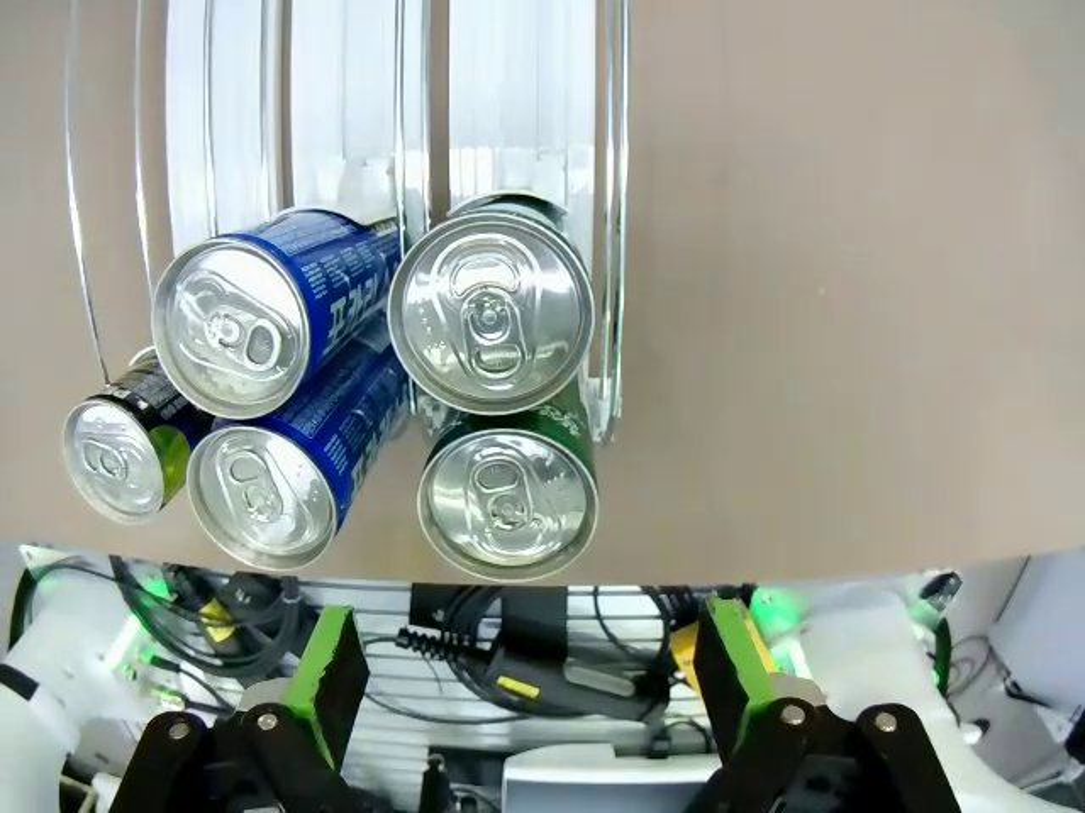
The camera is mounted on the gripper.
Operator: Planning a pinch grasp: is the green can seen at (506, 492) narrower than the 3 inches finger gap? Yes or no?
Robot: Yes.
